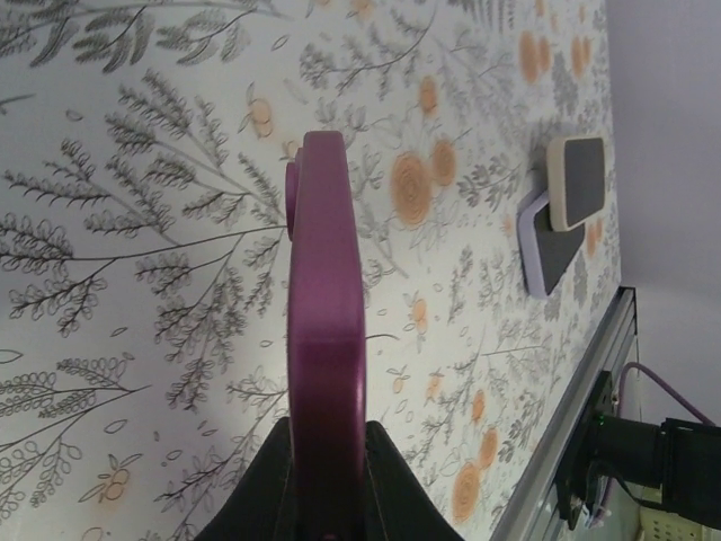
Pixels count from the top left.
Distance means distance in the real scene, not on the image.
- How far off is the point at (623, 333) from the point at (493, 218)? Answer in a sentence.
- Going straight from the point at (493, 218) to the point at (623, 333) covers 46.1 cm.
- Depth-wise, the point at (58, 407) or the point at (623, 333): which comes first? Answer in a sentence.
- Of the point at (623, 333) and the point at (58, 407), the one nearer the lens is the point at (58, 407).
- Does the camera see the point at (181, 158) from a shorter distance than the point at (648, 476)?
- Yes
- Estimate the distance that separates the point at (432, 271) and the point at (394, 454). Answer in a sentence.
- The direct distance between the point at (432, 271) and the point at (394, 454) works out to 21.1 cm.
